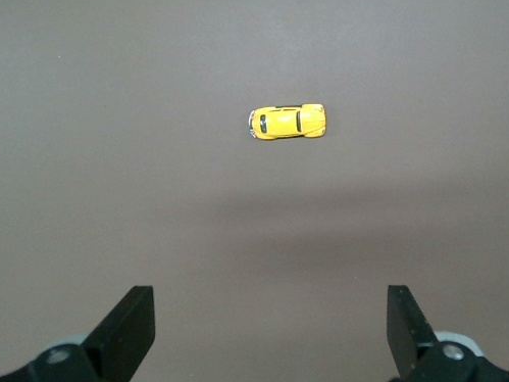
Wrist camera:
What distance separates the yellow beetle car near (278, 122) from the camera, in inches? 21.5 inches
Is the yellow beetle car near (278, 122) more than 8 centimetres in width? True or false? false
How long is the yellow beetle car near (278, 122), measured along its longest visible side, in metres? 0.108 metres
